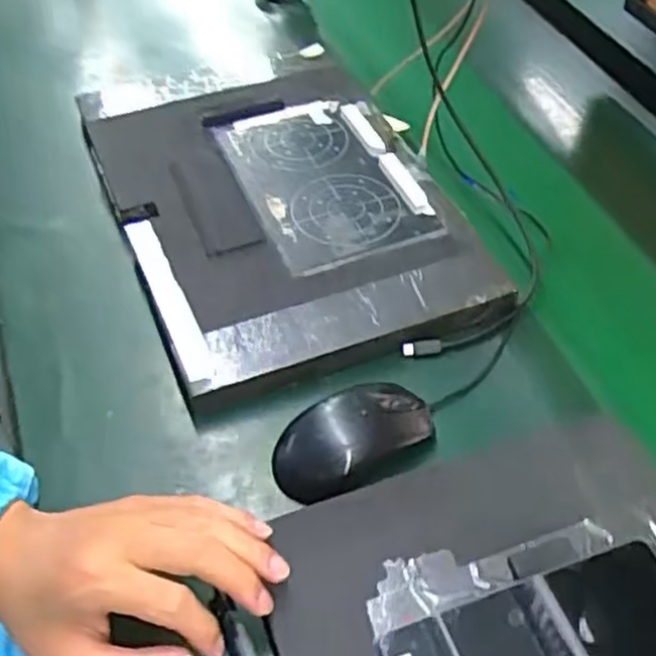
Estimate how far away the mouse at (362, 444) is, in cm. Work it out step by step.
Edge pixels: (274, 479), (426, 403)
True span ≈ 11.5 cm
Span in pixels = √((426 − 274)² + (479 − 403)²) = 170 px
Focal length ≈ 750 px
Depth = focal length × true span / span in pixels = 750 × 11.5 / 170 = 50.7 cm
